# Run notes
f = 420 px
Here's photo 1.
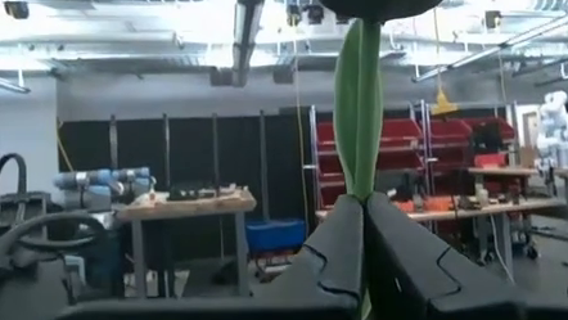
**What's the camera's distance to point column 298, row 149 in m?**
4.59 m

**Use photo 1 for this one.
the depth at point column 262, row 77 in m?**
4.77 m

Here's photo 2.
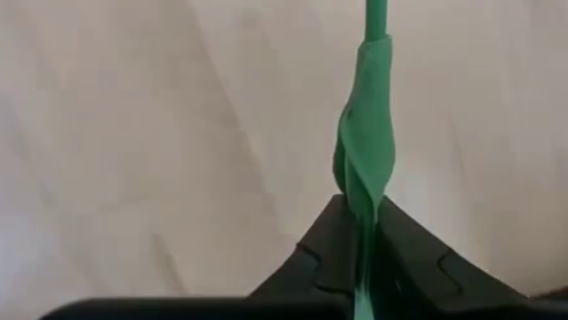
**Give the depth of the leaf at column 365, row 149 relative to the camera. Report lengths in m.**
0.09 m

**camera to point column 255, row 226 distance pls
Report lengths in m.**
0.21 m

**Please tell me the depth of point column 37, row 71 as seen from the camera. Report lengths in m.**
0.19 m

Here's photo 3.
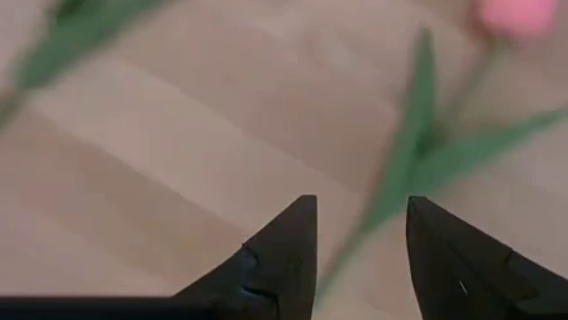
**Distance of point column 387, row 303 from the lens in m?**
0.21 m

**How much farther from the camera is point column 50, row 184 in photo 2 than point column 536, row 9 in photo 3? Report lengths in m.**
0.05 m

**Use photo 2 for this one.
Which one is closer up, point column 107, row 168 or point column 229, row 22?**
point column 229, row 22

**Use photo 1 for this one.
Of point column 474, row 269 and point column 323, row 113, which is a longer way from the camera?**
point column 323, row 113

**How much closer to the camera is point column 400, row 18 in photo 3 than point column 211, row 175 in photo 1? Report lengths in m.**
4.34 m

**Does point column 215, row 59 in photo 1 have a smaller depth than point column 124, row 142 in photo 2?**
no

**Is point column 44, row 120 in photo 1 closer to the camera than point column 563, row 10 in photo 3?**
no

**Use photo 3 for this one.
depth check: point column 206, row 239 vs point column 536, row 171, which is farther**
point column 206, row 239

